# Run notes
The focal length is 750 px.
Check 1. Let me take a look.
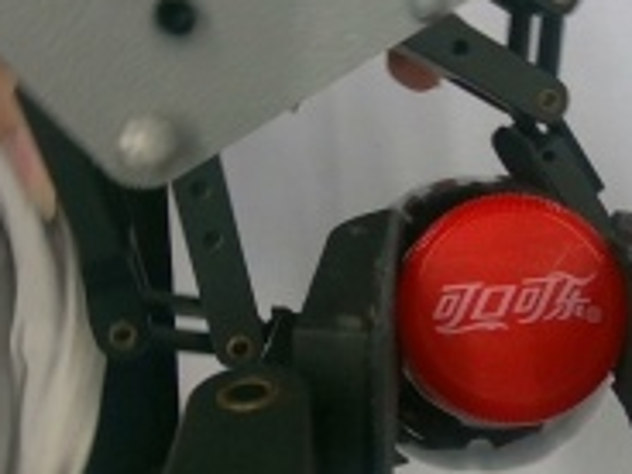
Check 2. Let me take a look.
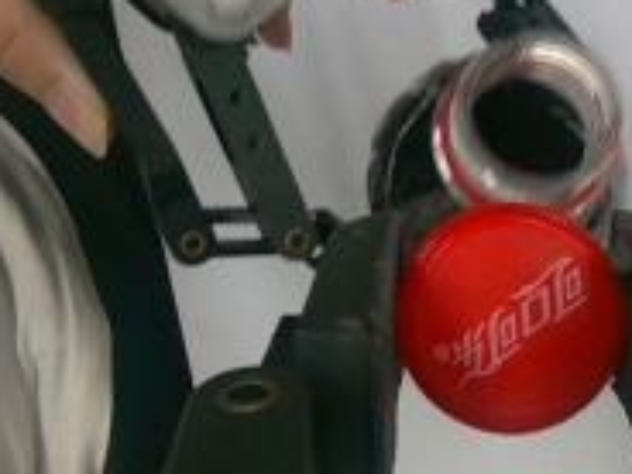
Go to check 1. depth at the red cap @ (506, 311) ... 11 cm.
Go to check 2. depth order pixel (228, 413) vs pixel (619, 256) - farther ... Pixel (619, 256).
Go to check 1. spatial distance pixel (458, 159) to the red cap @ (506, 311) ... 19 cm.
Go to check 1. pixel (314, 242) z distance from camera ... 29 cm.
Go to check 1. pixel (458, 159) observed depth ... 29 cm.
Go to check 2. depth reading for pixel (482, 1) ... 30 cm.
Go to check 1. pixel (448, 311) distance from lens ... 11 cm.
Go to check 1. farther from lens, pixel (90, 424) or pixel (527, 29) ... Pixel (90, 424).
